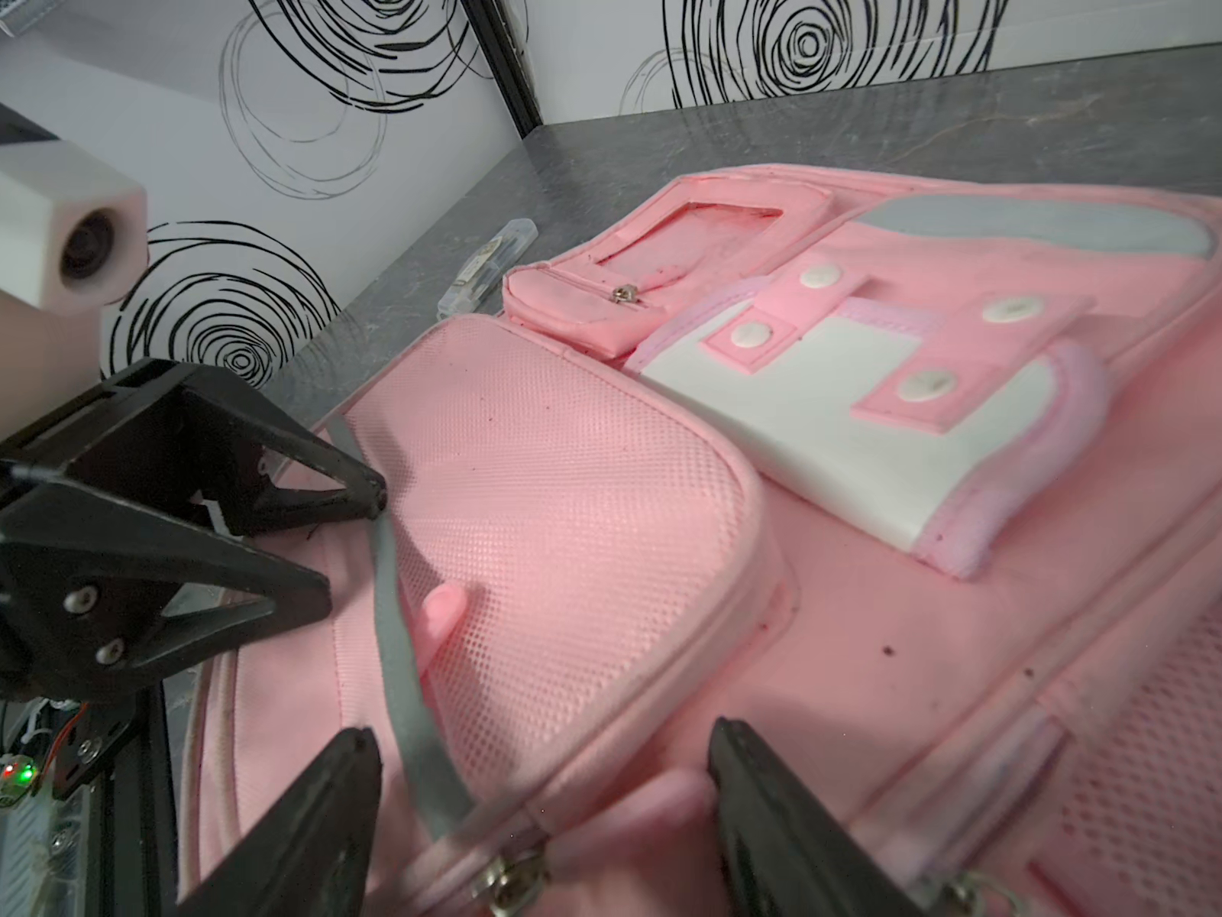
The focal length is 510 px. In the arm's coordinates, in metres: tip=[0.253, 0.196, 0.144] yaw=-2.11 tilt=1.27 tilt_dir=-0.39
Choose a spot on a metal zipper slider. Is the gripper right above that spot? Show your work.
Metal zipper slider: at (512, 880)
Where the gripper would land: (544, 754)
Offset right in the picture ≈ -0.009 m
Offset up in the picture ≈ -0.017 m
Picture right, in the arm's axes = (cos(yaw), sin(yaw)) = (cos(-2.11), sin(-2.11)) = (-0.513, -0.858)
Picture up, in the arm's axes = (-sin(yaw), cos(yaw)) = (0.858, -0.513)
Move = offset right * picture right + offset up * picture up = -0.009 * (-0.513, -0.858) + (-0.017) * (0.858, -0.513) = (-0.010, 0.016) m
Goal = tip + move = (0.253, 0.196) + (-0.010, 0.016) = (0.243, 0.212) m
Length of the move = sqrt((-0.010)^2 + 0.016^2) = 0.019 m
Lined up (within 0.02 m)? 0.019 < 0.02, so yes
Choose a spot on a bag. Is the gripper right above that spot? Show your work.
Bag: at (564, 571)
Where the gripper would land: (544, 754)
Offset right in the picture ≈ 0.001 m
Offset up in the picture ≈ 0.044 m
Picture right, in the arm's axes = (cos(yaw), sin(yaw)) = (cos(-2.11), sin(-2.11)) = (-0.513, -0.858)
Picture up, in the arm's axes = (-sin(yaw), cos(yaw)) = (0.858, -0.513)
Move = offset right * picture right + offset up * picture up = 0.001 * (-0.513, -0.858) + 0.044 * (0.858, -0.513) = (0.037, -0.023) m
Goal = tip + move = (0.253, 0.196) + (0.037, -0.023) = (0.290, 0.173) m
Length of the move = sqrt(0.037^2 + (-0.023)^2) = 0.044 m
Lined up (within 0.02 m)? 0.044 >= 0.02, so no
